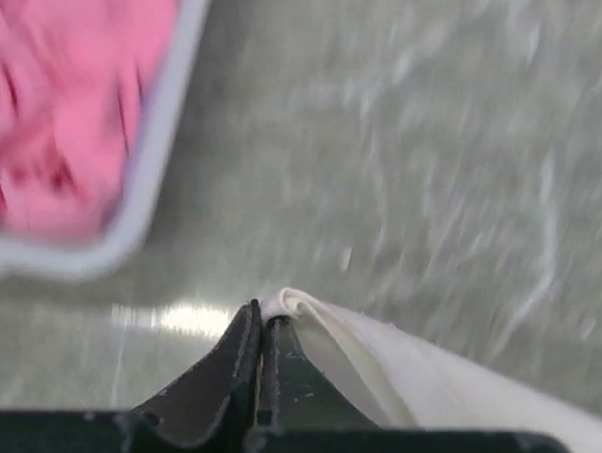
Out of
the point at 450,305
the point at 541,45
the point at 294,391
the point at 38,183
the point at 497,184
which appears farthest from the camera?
the point at 541,45

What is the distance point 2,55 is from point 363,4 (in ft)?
0.846

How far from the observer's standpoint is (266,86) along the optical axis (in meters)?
0.404

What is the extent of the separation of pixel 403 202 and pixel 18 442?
0.371 metres

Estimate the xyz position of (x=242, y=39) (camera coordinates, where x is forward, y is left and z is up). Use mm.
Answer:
(412, 43, 137)

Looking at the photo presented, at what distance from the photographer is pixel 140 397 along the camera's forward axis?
342 mm

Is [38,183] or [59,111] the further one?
[59,111]

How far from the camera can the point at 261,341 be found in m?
0.117

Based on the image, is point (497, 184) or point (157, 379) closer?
point (157, 379)

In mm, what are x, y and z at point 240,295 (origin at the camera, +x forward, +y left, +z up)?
(364, 41, -46)

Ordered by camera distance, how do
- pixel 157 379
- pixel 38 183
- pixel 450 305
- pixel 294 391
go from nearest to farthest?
pixel 294 391 → pixel 38 183 → pixel 157 379 → pixel 450 305

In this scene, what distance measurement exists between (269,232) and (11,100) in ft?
0.572

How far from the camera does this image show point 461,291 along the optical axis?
1.242 feet

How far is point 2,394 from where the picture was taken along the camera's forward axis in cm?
33.5

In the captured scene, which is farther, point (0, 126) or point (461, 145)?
point (461, 145)

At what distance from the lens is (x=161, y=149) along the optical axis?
0.278 meters

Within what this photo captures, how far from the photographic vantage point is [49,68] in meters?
0.313

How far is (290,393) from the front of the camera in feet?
0.285

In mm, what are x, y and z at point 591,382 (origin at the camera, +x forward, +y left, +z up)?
(370, -198, -106)

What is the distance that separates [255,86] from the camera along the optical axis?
40.3 cm

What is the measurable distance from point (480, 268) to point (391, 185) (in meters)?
0.085

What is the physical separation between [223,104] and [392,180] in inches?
5.23

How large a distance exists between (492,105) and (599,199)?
10.4cm
